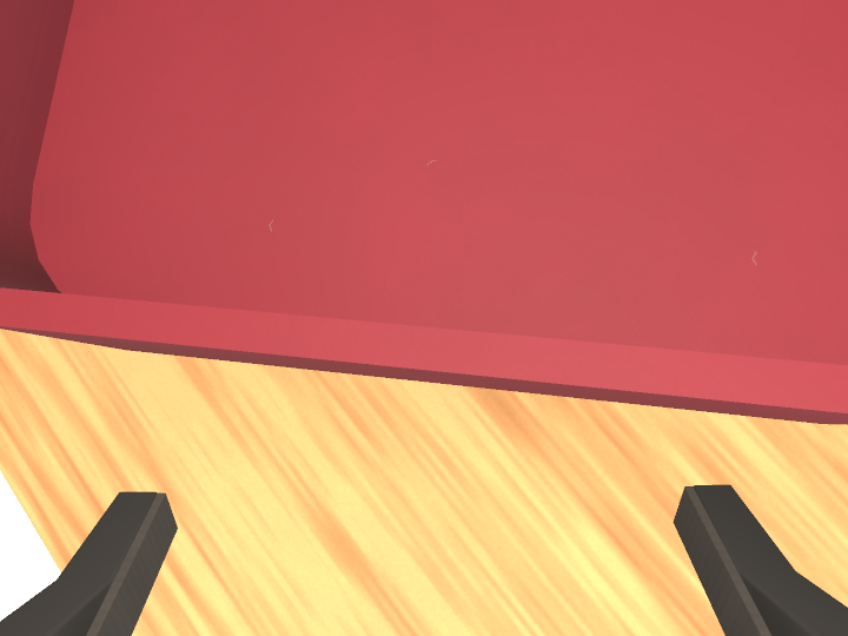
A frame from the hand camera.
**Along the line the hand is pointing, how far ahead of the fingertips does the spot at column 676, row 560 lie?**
0.7 centimeters

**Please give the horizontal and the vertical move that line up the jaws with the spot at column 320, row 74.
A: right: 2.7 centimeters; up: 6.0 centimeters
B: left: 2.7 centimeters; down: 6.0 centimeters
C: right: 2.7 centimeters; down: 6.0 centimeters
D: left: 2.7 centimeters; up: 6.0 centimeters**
D

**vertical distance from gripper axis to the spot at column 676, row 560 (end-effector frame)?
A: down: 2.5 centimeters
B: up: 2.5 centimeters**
A

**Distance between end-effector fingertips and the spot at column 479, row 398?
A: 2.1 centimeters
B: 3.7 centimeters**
B

